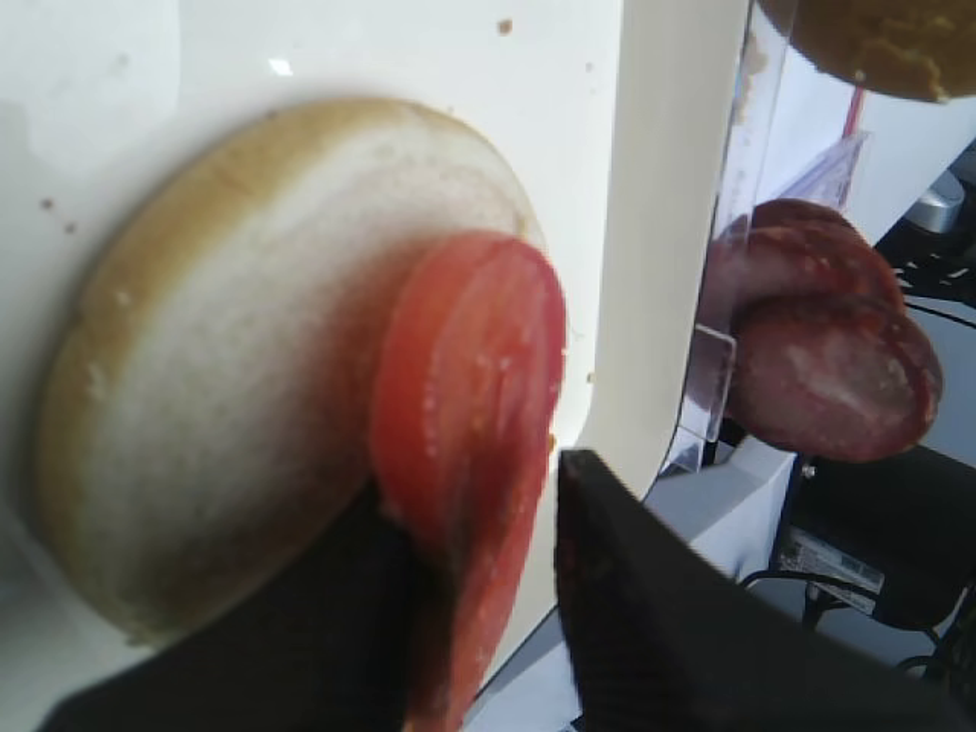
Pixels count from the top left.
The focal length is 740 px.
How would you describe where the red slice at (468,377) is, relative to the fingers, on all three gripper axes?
left 0.4 cm; up 2.9 cm; back 1.3 cm
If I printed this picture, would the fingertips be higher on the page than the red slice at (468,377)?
no
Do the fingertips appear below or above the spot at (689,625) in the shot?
above
